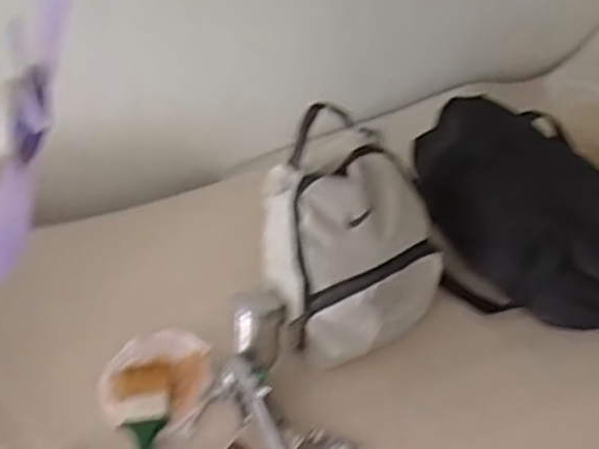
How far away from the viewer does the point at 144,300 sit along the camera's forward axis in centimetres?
129.4

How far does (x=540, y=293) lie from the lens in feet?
3.562

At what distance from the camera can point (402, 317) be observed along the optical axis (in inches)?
41.39

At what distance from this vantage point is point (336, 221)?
91.0 centimetres

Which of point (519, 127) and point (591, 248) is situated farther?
point (519, 127)

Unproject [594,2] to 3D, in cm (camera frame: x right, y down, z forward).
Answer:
(60.4, -45.5, 140.1)

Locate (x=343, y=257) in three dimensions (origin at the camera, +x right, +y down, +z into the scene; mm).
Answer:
(59, 43, 924)

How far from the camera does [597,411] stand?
40.23 inches

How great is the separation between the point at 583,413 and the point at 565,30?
850 mm

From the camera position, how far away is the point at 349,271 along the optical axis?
93.7cm

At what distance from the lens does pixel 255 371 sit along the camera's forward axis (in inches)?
39.64

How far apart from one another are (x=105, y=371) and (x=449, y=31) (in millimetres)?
1031

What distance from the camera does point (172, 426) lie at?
3.469ft

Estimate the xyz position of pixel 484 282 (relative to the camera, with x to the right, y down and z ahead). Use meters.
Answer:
(0.317, 0.100, 1.180)

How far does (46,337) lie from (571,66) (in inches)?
47.93

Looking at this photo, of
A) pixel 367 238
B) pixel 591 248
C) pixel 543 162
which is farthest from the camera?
pixel 543 162

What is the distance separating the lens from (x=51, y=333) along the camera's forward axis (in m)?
1.162

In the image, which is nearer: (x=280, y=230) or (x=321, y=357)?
(x=280, y=230)

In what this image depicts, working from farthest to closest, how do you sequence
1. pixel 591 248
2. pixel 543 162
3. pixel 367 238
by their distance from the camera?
1. pixel 543 162
2. pixel 591 248
3. pixel 367 238

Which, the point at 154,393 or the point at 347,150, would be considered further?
the point at 154,393

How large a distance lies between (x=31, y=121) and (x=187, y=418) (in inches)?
23.34

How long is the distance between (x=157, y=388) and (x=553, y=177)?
2.327 feet

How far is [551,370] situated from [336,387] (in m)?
0.336
